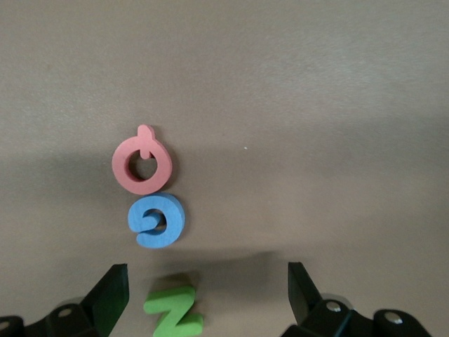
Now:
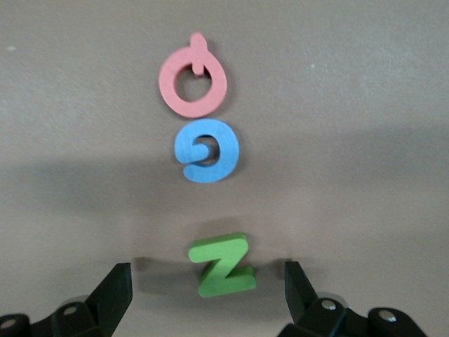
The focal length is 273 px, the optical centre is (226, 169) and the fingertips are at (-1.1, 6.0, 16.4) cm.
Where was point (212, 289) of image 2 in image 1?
[164, 335]
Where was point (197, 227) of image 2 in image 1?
[151, 281]
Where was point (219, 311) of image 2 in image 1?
out of view
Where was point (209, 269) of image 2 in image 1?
[161, 318]
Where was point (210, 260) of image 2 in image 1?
[162, 311]
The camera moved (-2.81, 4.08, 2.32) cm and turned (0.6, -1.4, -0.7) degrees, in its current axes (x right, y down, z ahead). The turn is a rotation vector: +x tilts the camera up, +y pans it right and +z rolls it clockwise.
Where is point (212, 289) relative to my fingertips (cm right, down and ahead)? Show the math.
In image 1: (164, 335)
Lens distortion: small
Without the rotation = (164, 335) rotated by (-0.6, 1.4, 0.7) degrees = (169, 337)
Disparity in y = 337 - 289 = 48 px
Pixels from centre = 337 - 169 = 168 px
Depth = (focal length * move down - pixels from centre * move ahead) / disparity = (273 * 4.08 - 168 * 2.32) / 48 = (1113.84 - 389.76) / 48 = 724.08 / 48 = 15.1 cm
Right of the camera = (x - centre x) * depth / focal length = (212 - 226) * 15.1 / 273 = -0.8 cm
Down from the camera = (y - centre y) * depth / focal length = (289 - 169) * 15.1 / 273 = 6.6 cm
From the fingertips = (right, down, depth) - fingertips = (-0.8, 6.6, 15.1) - (-1.1, 6.0, 16.4) = (0.3, 0.6, -1.3) cm
Would closing now pinch that exact spot? yes
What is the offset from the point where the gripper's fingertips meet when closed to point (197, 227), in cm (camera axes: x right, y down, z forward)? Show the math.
In image 1: (151, 281)
Lens distortion: small
Without the rotation = (151, 281) rotated by (-0.6, 1.4, 0.7) degrees = (156, 283)
Disparity in y = 283 - 227 = 56 px
Pixels from centre = 283 - 169 = 114 px
Depth = (focal length * move down - pixels from centre * move ahead) / disparity = (273 * 4.08 - 114 * 2.32) / 56 = (1113.84 - 264.48) / 56 = 849.36 / 56 = 15.2 cm
Right of the camera = (x - centre x) * depth / focal length = (197 - 226) * 15.2 / 273 = -1.6 cm
Down from the camera = (y - centre y) * depth / focal length = (227 - 169) * 15.2 / 273 = 3.2 cm
From the fingertips = (right, down, depth) - fingertips = (-1.6, 3.2, 15.2) - (-1.1, 6.0, 16.4) = (-0.5, -2.8, -1.2) cm
Would closing now pinch that exact spot? no
